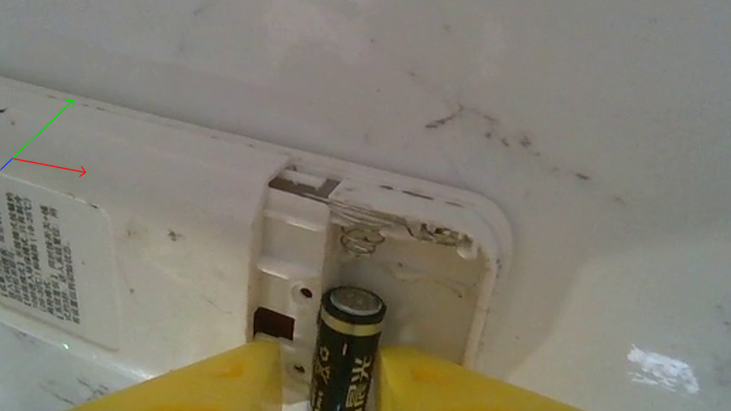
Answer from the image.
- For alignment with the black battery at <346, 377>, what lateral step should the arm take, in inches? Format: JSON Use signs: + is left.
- {"left_in": -0.1}
